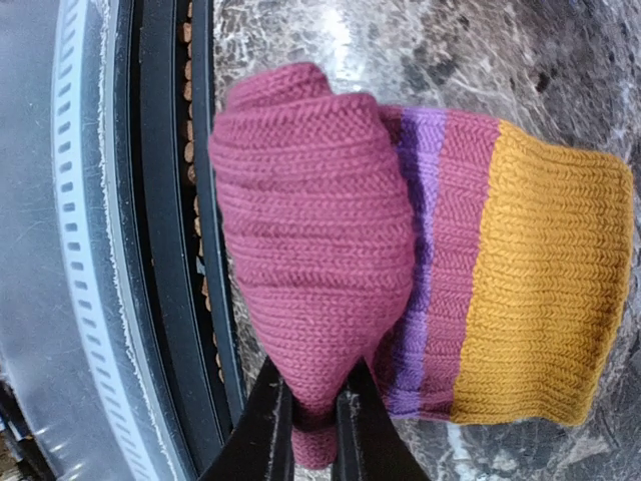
What's the distance from my viewpoint to the point at (427, 231), in mm?
roughly 65 millimeters

Need to know if the orange cuff @ (546, 291) is further from the camera than the black rail @ (165, 251). Write 1 for yes and 0 for no.
0

Give me the direct distance from the black rail @ (165, 251) to the orange cuff @ (546, 291). In mm, please.
roughly 126 millimeters

Work out how far the point at (341, 326) is from the camera's viewpoint. In mm, please.
roughly 61 millimeters

